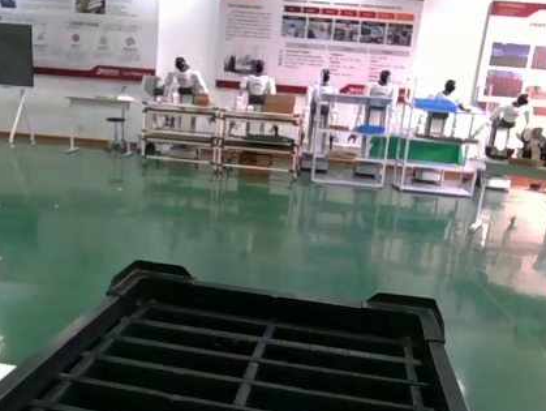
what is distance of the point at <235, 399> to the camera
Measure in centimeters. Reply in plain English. The range from the camera to the point at <235, 399> is 38.8 cm.
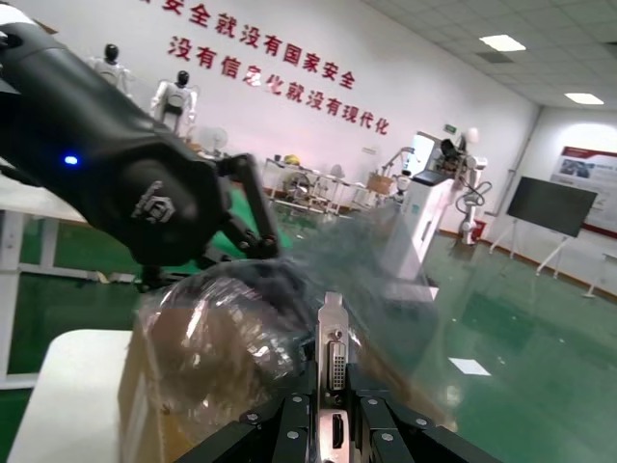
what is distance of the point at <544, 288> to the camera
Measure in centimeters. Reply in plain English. The range from the camera to the point at <544, 288> is 614.3 cm.
